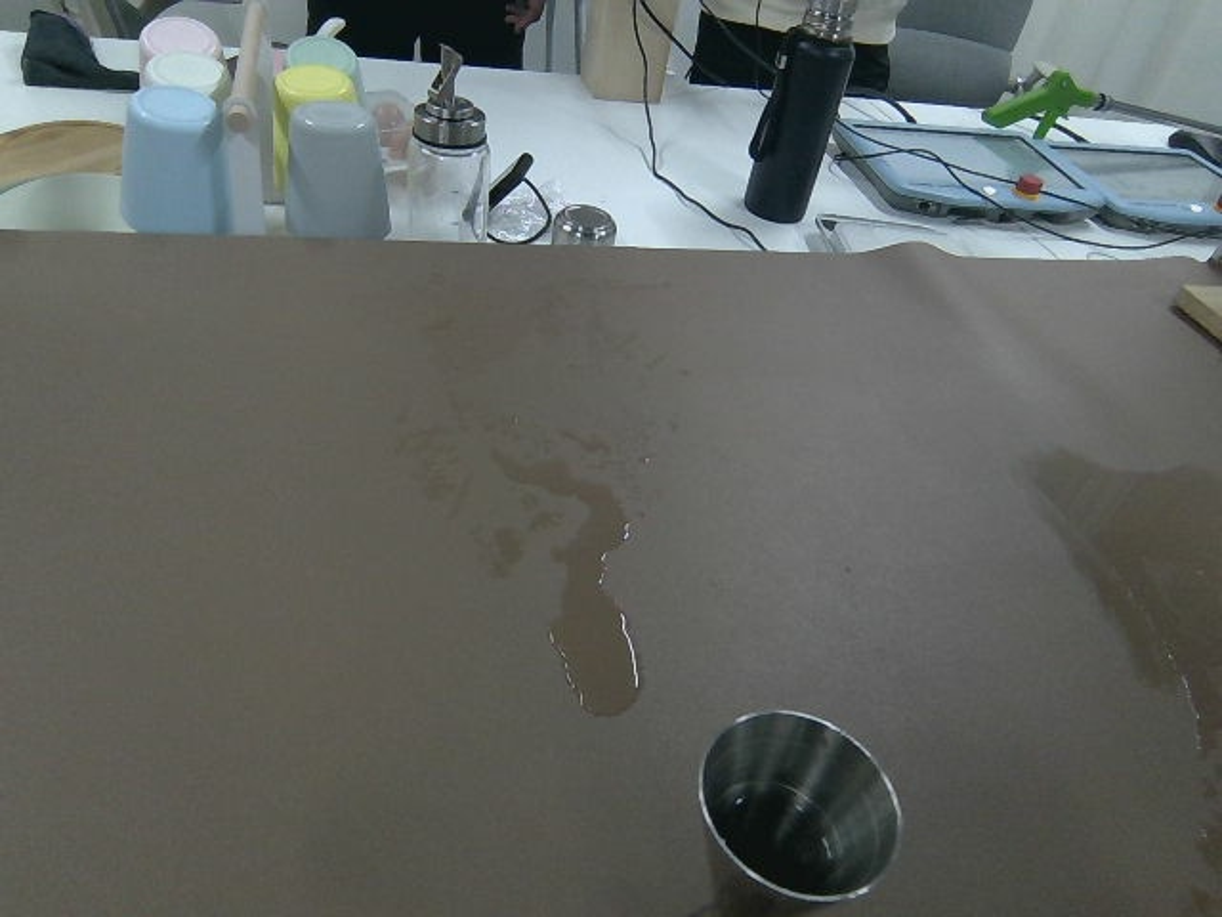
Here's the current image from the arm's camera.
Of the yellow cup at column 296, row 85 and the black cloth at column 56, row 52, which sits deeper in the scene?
the black cloth

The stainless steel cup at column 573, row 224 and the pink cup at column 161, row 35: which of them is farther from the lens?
the stainless steel cup

